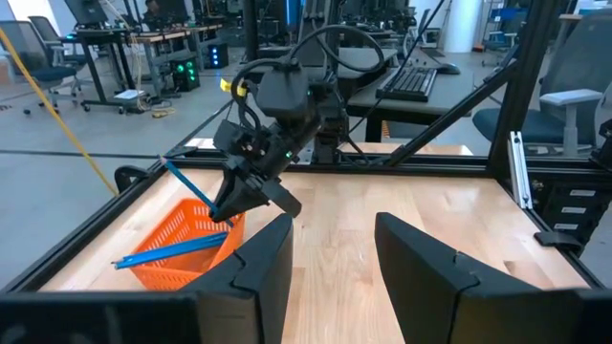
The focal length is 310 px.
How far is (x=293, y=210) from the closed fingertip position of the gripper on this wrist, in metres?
0.289

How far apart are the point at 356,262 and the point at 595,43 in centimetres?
191.1

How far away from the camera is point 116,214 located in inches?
21.65

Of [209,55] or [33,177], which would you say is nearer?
[33,177]

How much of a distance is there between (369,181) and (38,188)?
8.956 feet

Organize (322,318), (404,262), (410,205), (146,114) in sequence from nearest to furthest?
(404,262), (322,318), (410,205), (146,114)

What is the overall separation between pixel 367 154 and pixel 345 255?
320mm

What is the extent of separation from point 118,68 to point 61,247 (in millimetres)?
4530

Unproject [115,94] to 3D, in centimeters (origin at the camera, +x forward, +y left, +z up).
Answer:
(426.7, 269.0, 112.1)

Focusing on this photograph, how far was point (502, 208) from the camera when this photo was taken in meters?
0.551

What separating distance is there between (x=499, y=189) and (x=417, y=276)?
64.0 cm

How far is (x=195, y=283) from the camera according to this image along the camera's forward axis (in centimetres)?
6.0

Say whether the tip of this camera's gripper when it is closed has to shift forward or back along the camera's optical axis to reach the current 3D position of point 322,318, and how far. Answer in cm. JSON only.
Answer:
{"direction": "forward", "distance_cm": 25.5}

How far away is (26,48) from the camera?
3840mm

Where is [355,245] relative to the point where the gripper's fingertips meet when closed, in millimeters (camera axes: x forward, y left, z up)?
(367, -62, -90)

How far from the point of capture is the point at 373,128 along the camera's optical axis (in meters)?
1.000

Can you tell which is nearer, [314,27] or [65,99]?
[314,27]

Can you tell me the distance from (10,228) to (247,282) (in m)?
2.597

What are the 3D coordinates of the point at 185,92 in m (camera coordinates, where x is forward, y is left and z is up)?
(4.670, 1.856, 1.250)

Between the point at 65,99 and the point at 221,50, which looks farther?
the point at 221,50

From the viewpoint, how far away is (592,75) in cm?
146.3

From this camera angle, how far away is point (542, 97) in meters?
1.381

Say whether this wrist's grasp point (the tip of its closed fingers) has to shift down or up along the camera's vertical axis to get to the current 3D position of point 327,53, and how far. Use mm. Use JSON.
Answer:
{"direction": "up", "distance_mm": 194}

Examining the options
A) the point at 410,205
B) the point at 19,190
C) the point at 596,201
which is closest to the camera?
the point at 410,205

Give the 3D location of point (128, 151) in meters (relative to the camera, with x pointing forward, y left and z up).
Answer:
(2.841, 1.663, 0.214)

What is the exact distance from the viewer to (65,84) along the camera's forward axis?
456.5 cm

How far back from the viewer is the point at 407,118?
2.962ft
